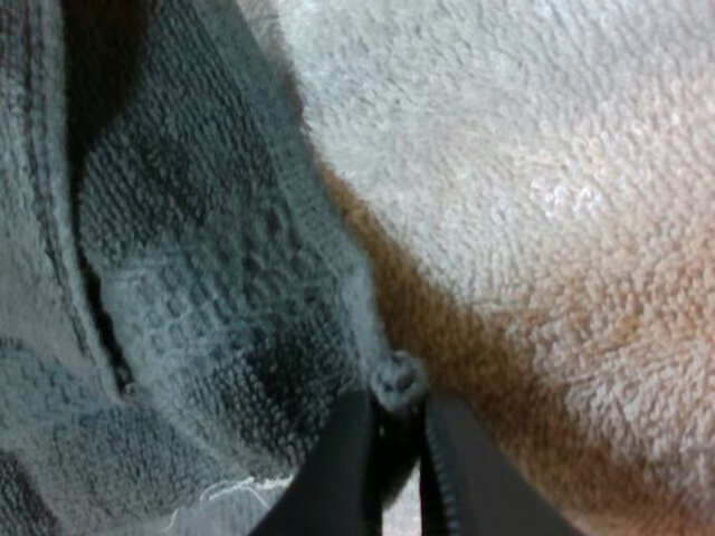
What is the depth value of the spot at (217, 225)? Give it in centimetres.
14.6cm
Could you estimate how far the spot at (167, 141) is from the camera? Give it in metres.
0.148m
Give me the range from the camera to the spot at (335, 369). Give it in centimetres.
14.0cm
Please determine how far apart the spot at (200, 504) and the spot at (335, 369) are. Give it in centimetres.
4.6cm
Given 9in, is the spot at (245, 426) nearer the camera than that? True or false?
True
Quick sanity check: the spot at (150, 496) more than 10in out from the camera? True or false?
False
